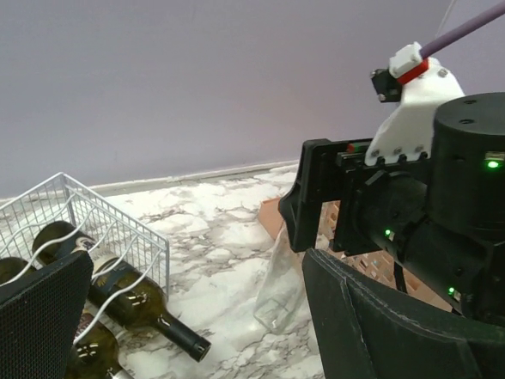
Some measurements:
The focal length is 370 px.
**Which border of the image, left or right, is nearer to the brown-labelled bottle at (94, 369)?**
left

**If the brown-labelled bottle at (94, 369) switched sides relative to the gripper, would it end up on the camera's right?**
yes

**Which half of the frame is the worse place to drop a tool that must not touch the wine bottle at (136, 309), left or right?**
left

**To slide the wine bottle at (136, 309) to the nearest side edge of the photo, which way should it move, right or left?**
left

